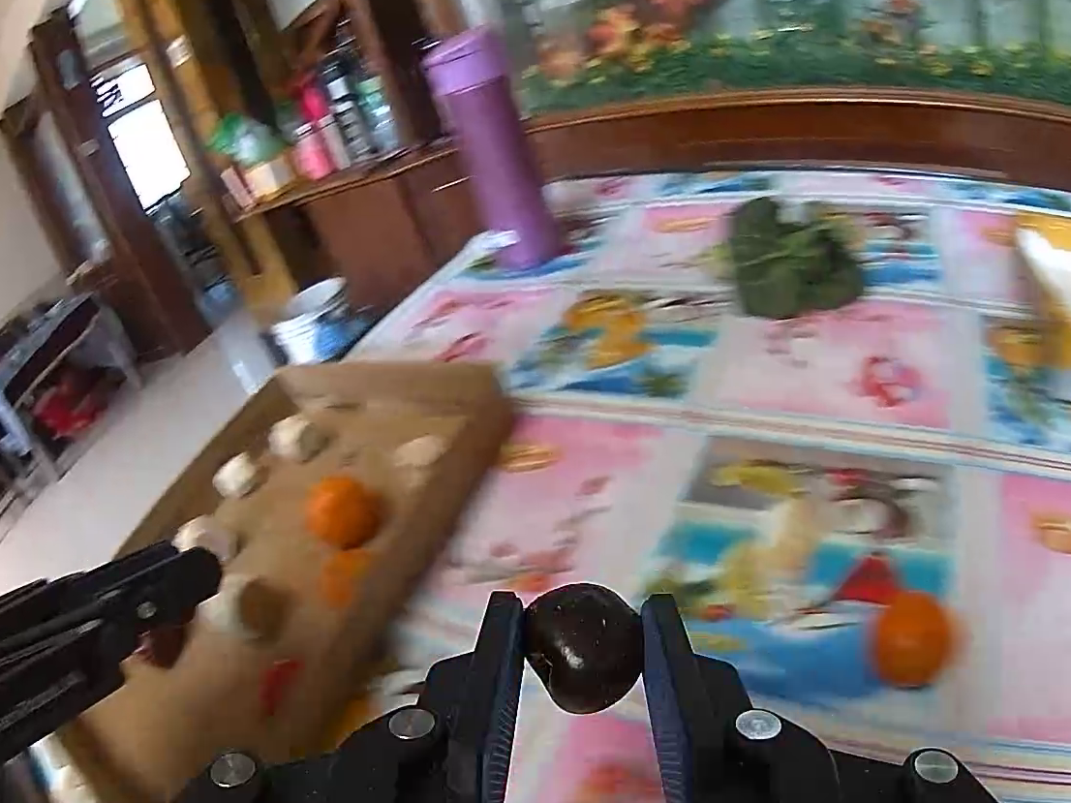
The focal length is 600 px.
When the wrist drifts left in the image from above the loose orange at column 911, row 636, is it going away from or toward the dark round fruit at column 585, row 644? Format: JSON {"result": "toward"}
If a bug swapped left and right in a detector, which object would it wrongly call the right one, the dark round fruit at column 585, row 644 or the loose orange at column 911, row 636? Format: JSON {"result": "the dark round fruit"}
